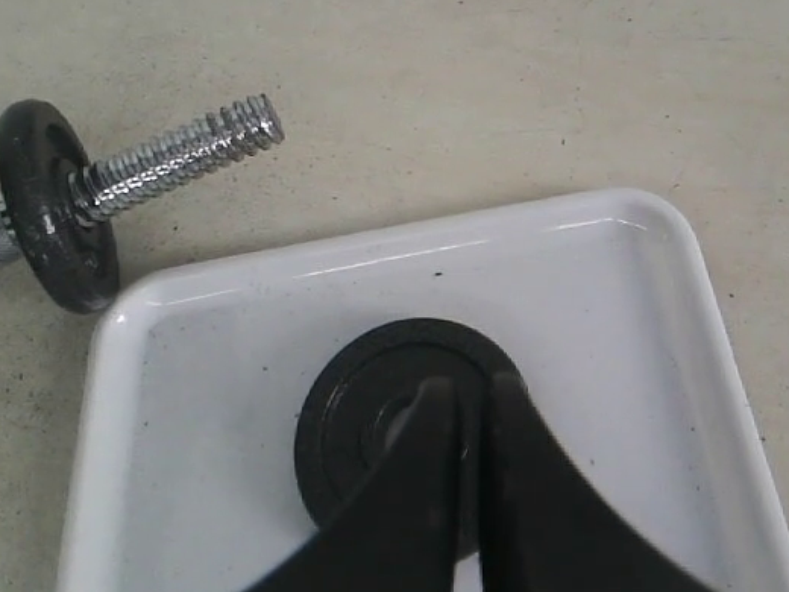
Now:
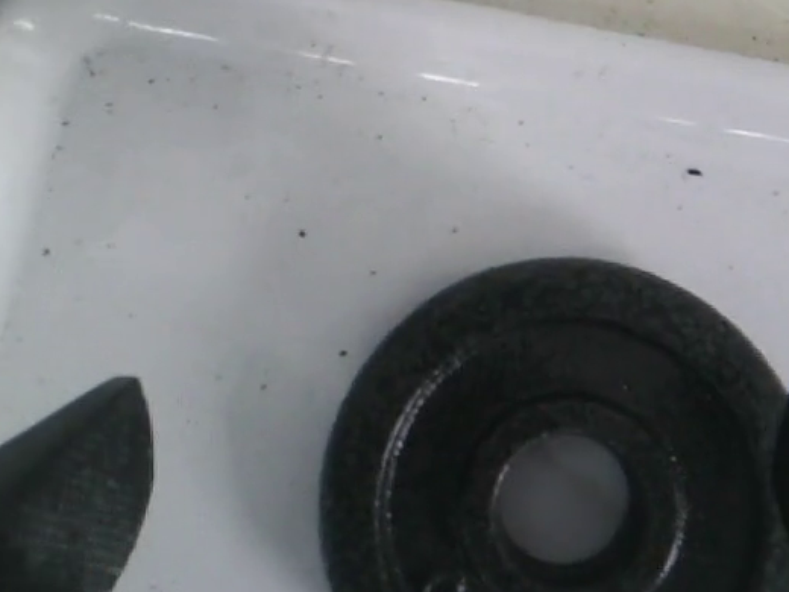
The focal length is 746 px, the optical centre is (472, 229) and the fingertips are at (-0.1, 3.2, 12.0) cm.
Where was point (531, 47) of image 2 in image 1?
[345, 247]
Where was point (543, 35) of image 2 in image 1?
[350, 241]
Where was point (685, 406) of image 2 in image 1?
[453, 365]
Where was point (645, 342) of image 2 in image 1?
[426, 345]
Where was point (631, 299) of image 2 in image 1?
[413, 329]
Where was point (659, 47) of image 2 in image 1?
[402, 227]
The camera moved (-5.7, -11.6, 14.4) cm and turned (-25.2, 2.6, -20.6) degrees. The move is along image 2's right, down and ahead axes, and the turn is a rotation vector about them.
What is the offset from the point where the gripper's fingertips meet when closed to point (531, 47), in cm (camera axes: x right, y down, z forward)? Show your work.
In image 1: (345, 247)
Lens distortion: small
Without the rotation = (345, 247) rotated by (25.2, -2.6, 20.6) degrees = (360, -155)
Disparity in y = -155 - 47 = -202 px
Pixels from centre = -155 - 229 = -384 px
Depth = (focal length * move down - pixels from centre * move ahead) / disparity = (746 * (-11.6) - (-384) * 14.4) / (-202) = (-8653.6 - (-5529.6)) / (-202) = -3124 / (-202) = 15.5 cm
Right of the camera = (x - centre x) * depth / focal length = (531 - 472) * 15.5 / 746 = 1.2 cm
Down from the camera = (y - centre y) * depth / focal length = (47 - 229) * 15.5 / 746 = -3.8 cm
Offset = (right, down, depth) - fingertips = (1.2, -3.8, 15.5) - (-0.1, 3.2, 12.0) = (1.3, -7.0, 3.5) cm
Between the fingers? no
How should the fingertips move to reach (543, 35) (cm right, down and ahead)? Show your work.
In image 1: (350, 241)
Lens distortion: small
Without the rotation = (350, 241) rotated by (25.2, -2.6, 20.6) degrees = (368, -160)
Disparity in y = -160 - 35 = -195 px
Pixels from centre = -160 - 229 = -389 px
Depth = (focal length * move down - pixels from centre * move ahead) / disparity = (746 * (-11.6) - (-389) * 14.4) / (-195) = (-8653.6 - (-5601.6)) / (-195) = -3052 / (-195) = 15.7 cm
Right of the camera = (x - centre x) * depth / focal length = (543 - 472) * 15.7 / 746 = 1.5 cm
Down from the camera = (y - centre y) * depth / focal length = (35 - 229) * 15.7 / 746 = -4.1 cm
Offset = (right, down, depth) - fingertips = (1.5, -4.1, 15.7) - (-0.1, 3.2, 12.0) = (1.6, -7.3, 3.7) cm
Between the fingers? no
